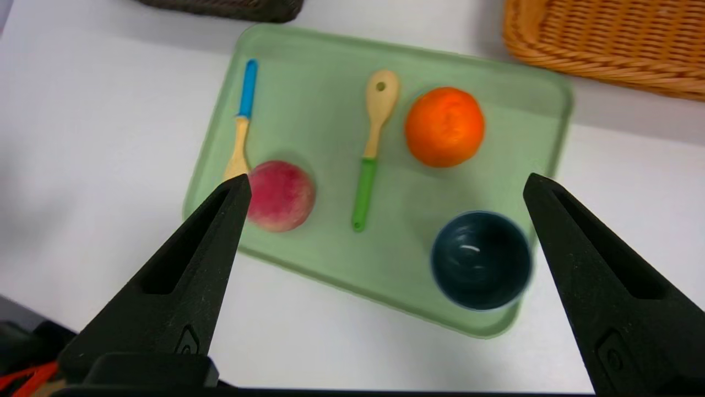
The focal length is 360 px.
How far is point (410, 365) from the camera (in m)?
0.354
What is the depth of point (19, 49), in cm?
53.9
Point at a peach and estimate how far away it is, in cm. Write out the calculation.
Location: (282, 188)
Endpoints: (280, 231), (283, 161)
Size in pixels = sqrt((283 - 280)^2 + (231 - 161)^2) = 70 px
Actual size: about 7.0 cm
Depth = focal length * actual size / size in pixels = 360 * 7.0 / 70 = 36.0 cm
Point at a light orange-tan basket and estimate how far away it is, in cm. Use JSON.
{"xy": [628, 43], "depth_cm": 33.4}
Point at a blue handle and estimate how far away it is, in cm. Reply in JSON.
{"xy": [250, 69], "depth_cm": 42.7}
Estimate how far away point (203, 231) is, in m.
0.093
